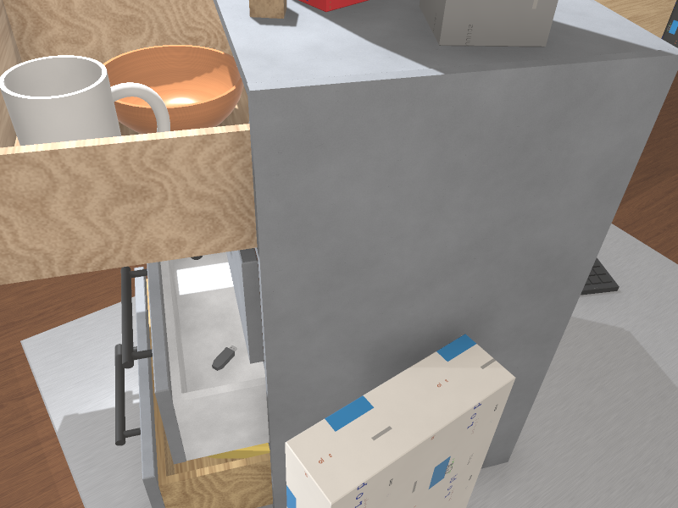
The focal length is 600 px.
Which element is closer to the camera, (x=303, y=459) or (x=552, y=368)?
(x=303, y=459)

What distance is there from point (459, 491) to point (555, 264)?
0.817 ft

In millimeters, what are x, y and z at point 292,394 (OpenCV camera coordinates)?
(-41, 125, 528)

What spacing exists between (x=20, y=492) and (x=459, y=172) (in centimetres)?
152.2

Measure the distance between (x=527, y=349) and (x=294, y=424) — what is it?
23.7 centimetres

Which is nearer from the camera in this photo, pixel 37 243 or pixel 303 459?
pixel 37 243

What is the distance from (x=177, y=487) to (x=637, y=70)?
0.549 m

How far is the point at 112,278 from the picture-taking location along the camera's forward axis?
2.062 meters

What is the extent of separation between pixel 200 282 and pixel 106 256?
364mm

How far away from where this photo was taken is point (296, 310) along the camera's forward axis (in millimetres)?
459

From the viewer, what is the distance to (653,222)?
2.445 meters

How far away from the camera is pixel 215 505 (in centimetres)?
64.6

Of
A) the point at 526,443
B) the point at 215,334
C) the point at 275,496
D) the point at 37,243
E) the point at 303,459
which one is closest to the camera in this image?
the point at 37,243

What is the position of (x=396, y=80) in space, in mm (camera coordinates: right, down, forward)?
(34, -103, 354)

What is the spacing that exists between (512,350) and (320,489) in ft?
0.835

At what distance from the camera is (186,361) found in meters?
0.664

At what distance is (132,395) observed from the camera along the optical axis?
79.2 cm

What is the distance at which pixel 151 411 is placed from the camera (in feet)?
2.070

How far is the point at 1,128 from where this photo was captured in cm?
48.0

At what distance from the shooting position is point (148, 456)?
59.1cm

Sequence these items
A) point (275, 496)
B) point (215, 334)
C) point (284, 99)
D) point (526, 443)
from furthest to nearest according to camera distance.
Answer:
point (526, 443)
point (215, 334)
point (275, 496)
point (284, 99)

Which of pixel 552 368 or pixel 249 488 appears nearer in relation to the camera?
pixel 249 488

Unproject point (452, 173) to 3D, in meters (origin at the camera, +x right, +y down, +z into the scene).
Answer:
(0.078, -0.056, 0.412)
